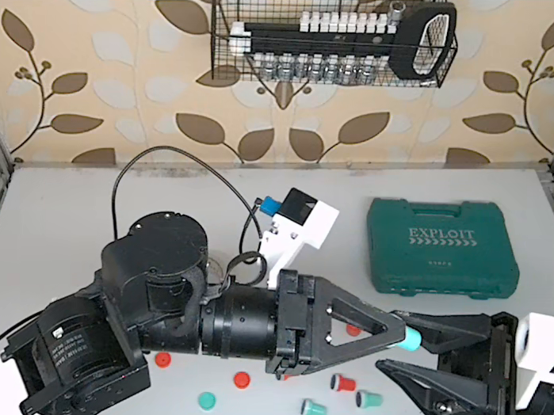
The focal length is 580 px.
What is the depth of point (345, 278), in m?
1.033
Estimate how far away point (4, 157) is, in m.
1.236
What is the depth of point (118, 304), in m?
0.399
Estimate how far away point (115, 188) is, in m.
0.455
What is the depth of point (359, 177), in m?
1.218
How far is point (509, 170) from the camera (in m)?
1.222
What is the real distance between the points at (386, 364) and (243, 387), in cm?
51.0
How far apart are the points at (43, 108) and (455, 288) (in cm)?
84.8
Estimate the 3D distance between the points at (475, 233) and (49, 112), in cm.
85.1
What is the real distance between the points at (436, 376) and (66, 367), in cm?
27.3
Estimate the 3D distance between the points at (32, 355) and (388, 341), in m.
0.266
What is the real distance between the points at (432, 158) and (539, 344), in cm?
90.5
